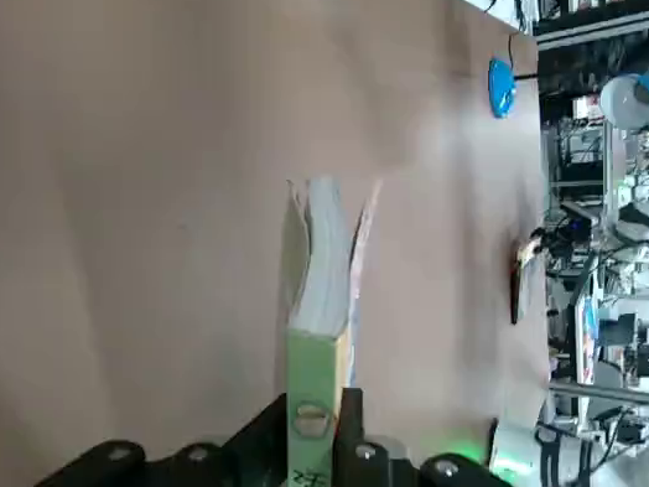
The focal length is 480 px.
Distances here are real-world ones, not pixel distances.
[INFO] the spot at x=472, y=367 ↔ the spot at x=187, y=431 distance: 73.8 cm
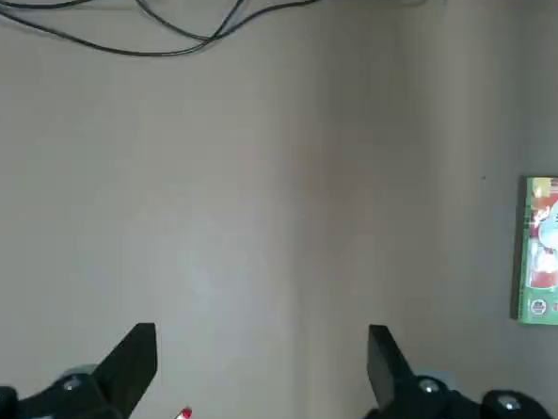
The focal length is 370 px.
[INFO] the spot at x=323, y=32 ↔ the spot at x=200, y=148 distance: 26.2 cm
